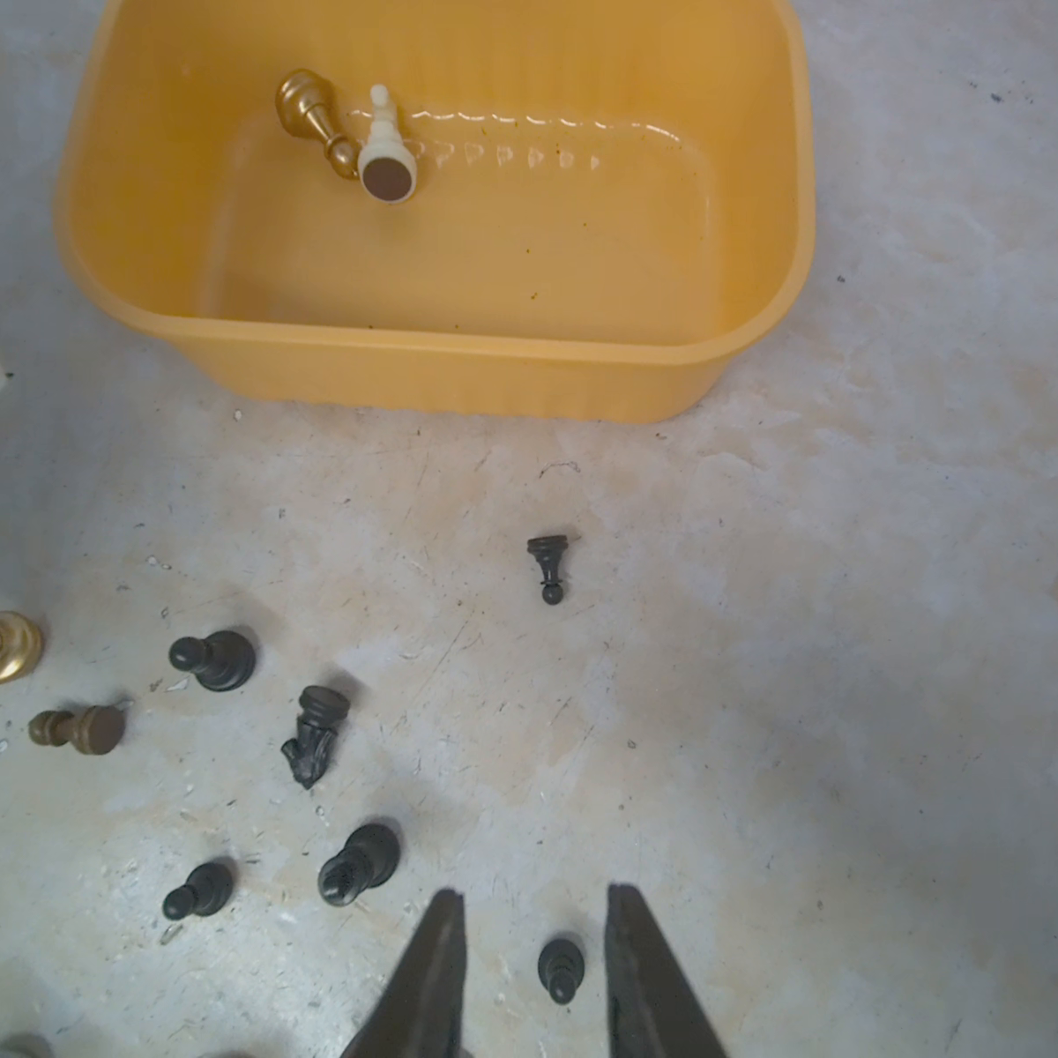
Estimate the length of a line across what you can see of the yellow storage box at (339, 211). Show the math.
Real span ~ 23.8 cm
Opposite edges: (53, 211), (815, 211)
Apparent span = 815 - 53 = 762 px
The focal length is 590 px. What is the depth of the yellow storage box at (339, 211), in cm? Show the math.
Distance from the camera = focal length * real span / apparent span = 590 * 23.8 / 762 = 18.4 cm
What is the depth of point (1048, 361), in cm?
24.9
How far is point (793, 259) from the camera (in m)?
0.18
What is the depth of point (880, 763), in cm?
21.5
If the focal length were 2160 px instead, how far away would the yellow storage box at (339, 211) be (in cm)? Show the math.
Distance from the camera = focal length * real span / apparent span = 2160 * 23.8 / 762 = 67.5 cm
